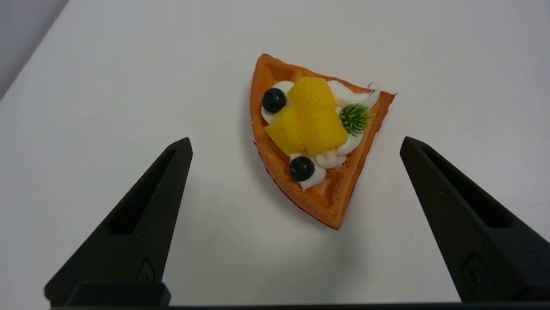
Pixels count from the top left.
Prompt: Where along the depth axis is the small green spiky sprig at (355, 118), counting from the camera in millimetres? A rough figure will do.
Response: 146

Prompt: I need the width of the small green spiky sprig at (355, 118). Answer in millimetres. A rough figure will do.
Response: 16

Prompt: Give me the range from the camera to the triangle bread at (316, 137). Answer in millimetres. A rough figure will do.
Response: 139

